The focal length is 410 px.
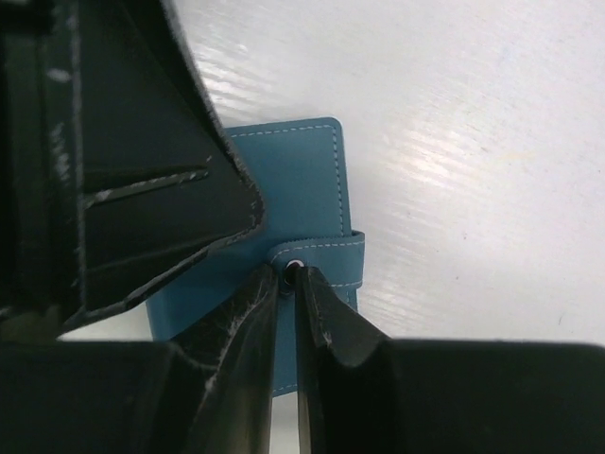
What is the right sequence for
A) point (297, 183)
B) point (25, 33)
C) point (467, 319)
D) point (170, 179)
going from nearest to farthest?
point (25, 33) → point (170, 179) → point (297, 183) → point (467, 319)

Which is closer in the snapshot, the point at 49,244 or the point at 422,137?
the point at 49,244

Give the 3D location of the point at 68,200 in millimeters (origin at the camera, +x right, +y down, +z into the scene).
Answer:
(-36, -4, 62)

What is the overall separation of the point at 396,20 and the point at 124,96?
114 millimetres

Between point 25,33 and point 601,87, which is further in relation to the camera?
point 601,87

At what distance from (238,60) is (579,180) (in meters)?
0.163

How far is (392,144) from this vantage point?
0.542 ft

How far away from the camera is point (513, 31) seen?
0.549 feet

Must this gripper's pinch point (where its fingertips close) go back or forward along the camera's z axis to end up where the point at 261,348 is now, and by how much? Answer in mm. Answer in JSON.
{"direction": "back", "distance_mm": 54}

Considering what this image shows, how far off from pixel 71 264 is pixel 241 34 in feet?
0.356

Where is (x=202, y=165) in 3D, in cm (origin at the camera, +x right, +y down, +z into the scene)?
(-2.7, -1.6, 10.8)

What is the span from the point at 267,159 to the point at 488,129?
3.86 inches

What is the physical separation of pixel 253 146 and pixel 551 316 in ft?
0.559

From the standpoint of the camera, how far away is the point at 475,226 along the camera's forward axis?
183 mm

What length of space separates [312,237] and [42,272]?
0.099 m

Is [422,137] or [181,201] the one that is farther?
[422,137]

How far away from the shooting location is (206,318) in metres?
0.094

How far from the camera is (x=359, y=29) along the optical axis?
152mm

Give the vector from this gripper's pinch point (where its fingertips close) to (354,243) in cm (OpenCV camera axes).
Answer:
(2.5, -1.1, 0.5)

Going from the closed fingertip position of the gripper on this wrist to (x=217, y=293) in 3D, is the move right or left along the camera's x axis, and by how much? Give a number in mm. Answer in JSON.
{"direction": "left", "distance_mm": 24}

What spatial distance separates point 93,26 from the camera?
0.244 ft

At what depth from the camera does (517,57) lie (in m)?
0.170

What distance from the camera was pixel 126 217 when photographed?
0.091 m

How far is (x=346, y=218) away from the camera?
0.155m

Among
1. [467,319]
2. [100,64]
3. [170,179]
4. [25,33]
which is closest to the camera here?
[25,33]

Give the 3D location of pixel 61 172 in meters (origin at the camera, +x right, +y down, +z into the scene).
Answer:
(-0.036, -0.008, 0.060)

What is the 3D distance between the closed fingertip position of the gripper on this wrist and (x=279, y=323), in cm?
1.8
